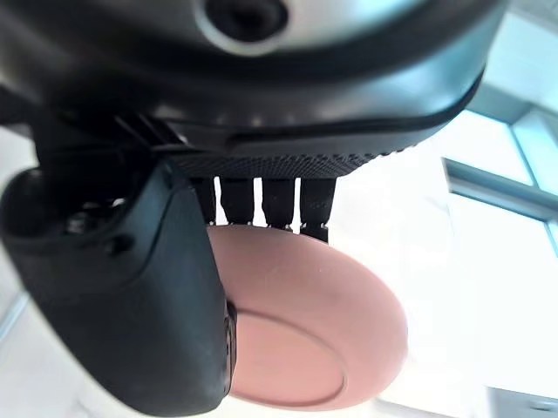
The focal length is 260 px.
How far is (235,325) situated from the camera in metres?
0.12

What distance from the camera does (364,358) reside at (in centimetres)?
13.7

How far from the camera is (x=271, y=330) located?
0.432 feet

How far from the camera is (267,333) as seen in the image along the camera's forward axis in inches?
5.30

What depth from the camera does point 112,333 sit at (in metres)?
0.06

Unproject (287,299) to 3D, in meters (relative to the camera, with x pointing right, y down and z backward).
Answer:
(0.004, 0.038, -0.123)

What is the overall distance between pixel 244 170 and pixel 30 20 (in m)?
0.05

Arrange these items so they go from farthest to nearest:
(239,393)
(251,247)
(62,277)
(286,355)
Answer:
(239,393)
(286,355)
(251,247)
(62,277)

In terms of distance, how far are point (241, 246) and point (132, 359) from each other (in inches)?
2.59

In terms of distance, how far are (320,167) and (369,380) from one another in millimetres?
127

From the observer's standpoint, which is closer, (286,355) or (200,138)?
(200,138)

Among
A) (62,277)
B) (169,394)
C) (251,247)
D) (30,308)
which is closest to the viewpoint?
(62,277)

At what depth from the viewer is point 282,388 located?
174 millimetres

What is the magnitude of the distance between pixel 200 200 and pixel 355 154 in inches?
2.89

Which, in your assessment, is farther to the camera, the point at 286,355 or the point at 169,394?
the point at 286,355

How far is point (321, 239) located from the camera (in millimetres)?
140

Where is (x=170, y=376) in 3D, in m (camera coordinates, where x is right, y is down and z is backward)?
(-0.028, 0.042, -0.069)

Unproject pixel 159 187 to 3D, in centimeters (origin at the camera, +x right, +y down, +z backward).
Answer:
(-2.5, -0.6, -5.5)

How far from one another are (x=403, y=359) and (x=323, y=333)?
0.05 metres

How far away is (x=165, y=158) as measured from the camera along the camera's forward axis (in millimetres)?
58

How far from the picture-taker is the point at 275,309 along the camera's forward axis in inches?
4.89

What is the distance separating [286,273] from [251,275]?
0.02 metres
